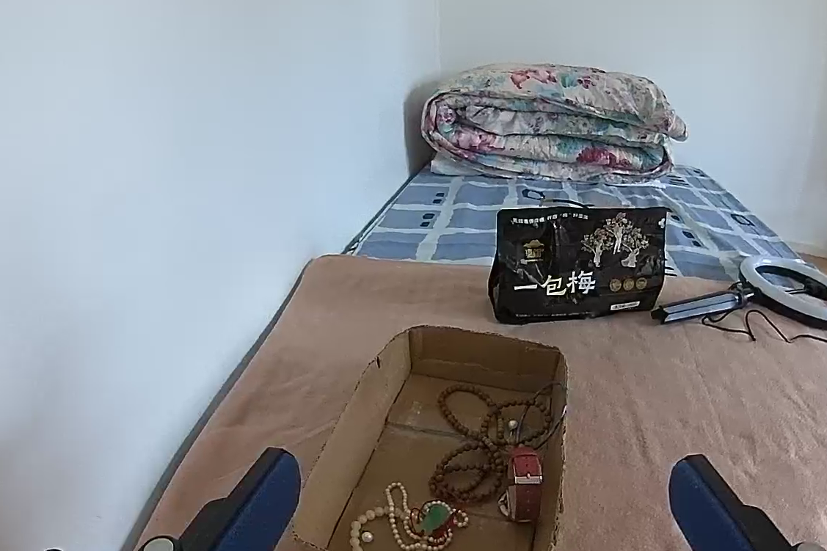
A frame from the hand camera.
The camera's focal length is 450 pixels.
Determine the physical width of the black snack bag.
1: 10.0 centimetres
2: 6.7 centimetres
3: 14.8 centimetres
3

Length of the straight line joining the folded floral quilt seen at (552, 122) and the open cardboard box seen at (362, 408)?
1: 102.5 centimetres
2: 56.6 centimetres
1

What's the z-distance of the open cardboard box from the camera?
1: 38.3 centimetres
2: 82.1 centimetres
1

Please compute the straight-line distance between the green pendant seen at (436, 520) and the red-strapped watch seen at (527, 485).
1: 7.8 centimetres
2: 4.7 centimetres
1

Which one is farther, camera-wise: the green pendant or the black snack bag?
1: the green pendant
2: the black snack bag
2

